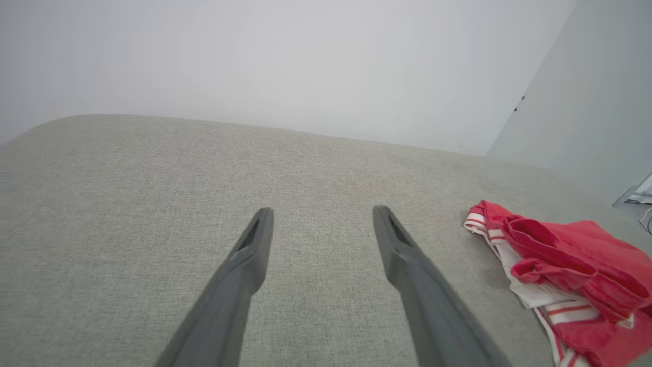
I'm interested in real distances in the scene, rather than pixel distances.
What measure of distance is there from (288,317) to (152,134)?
33.0 cm

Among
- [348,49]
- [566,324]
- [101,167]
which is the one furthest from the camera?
[348,49]

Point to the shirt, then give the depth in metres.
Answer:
(570,265), 0.205 metres

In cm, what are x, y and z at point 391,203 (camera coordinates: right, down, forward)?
(8.2, 3.6, 30.6)

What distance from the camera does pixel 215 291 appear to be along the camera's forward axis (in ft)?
0.22

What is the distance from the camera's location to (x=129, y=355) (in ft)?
0.48

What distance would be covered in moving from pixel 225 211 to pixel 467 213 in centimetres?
28.0

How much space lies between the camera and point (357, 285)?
0.691ft

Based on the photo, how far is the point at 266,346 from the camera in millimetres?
165

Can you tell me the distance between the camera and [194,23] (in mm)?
467

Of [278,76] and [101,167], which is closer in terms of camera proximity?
[101,167]

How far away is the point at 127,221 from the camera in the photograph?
0.726 ft

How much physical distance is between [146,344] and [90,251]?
0.10 m

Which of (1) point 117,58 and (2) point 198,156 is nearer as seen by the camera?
(2) point 198,156

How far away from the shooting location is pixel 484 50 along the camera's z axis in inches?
23.69

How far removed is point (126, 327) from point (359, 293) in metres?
0.16

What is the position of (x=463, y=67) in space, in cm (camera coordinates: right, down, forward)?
(34.4, -26.4, 61.6)

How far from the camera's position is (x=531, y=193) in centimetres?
41.5
